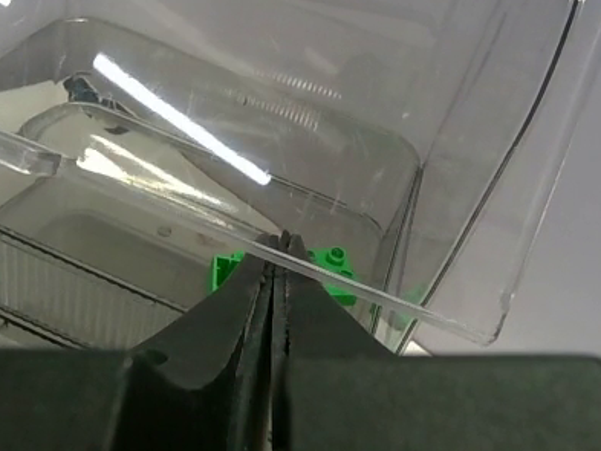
Prompt: For pixel 334,32 and pixel 204,427, how much farther from the camera is the first? Measure in centimeters.
Response: About 27.8 centimeters

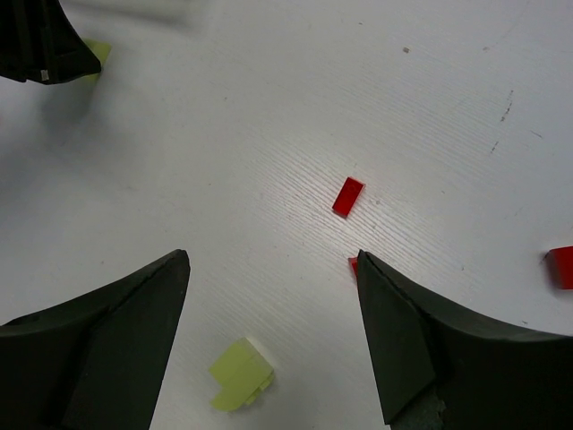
Prompt: For pixel 538,321 and pixel 381,327, how much farther from the camera is the first? Measure in centimeters.
Response: About 17.0 centimeters

